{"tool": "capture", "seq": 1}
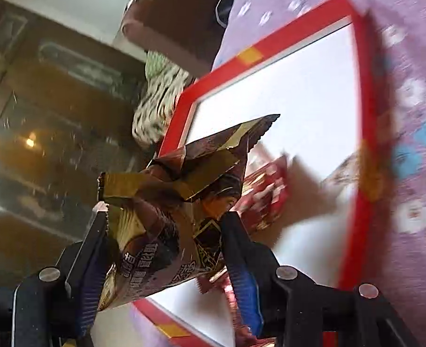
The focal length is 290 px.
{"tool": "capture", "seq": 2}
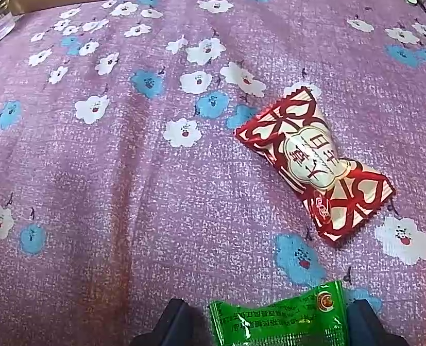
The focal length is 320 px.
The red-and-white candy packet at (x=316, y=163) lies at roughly 12.5cm from the camera.
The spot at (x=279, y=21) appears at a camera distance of 21.6cm.
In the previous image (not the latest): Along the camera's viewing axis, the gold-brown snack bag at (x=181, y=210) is 10.7cm out.
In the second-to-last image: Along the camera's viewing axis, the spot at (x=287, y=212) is 18.9cm out.
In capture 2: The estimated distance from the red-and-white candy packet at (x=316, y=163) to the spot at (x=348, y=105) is 6.1cm.
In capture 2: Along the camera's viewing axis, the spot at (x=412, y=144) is 14.6cm out.
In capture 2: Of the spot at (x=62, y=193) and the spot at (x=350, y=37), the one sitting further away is the spot at (x=350, y=37).
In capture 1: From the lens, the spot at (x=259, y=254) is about 9.2cm away.
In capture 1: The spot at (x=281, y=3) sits 29.5cm from the camera.
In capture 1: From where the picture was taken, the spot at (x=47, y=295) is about 6.4cm away.
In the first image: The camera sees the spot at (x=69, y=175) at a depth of 276.8cm.
